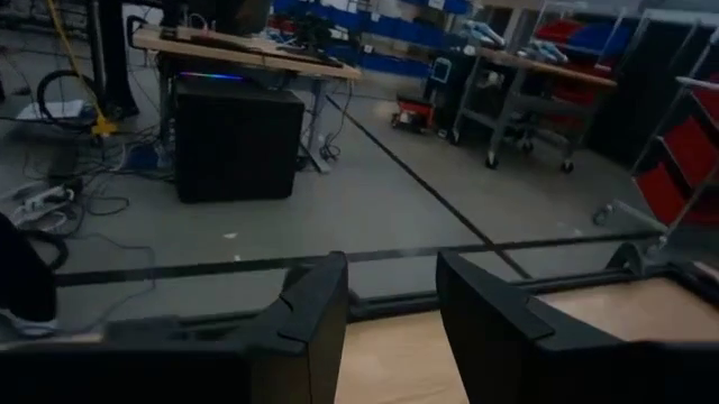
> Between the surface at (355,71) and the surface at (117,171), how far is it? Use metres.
The surface at (117,171) and the surface at (355,71) sit about 1.558 metres from each other.
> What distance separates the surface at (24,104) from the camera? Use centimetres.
The camera is separated from the surface at (24,104) by 231.5 centimetres.
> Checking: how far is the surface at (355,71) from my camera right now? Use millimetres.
In camera coordinates, the surface at (355,71) has a depth of 2329 millimetres.
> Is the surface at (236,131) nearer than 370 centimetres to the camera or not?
yep
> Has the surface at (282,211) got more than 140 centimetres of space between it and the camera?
yep
